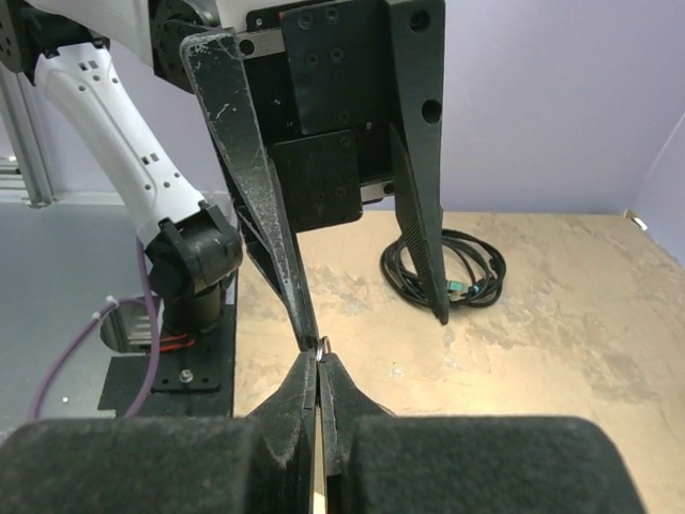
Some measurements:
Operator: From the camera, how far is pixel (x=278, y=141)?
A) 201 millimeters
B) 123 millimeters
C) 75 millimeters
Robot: A)
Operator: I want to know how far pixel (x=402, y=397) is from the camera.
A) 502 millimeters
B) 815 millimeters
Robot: A)
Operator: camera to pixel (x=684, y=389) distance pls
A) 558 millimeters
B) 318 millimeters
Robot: A)
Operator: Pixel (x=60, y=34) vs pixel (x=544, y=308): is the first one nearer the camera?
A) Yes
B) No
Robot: A)
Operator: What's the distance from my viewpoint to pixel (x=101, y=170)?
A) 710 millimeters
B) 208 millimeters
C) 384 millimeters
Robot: A)
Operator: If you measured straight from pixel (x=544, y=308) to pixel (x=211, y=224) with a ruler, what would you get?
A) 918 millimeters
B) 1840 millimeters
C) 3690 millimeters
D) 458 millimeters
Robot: D)
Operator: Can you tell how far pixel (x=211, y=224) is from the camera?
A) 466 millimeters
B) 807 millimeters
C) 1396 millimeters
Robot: A)
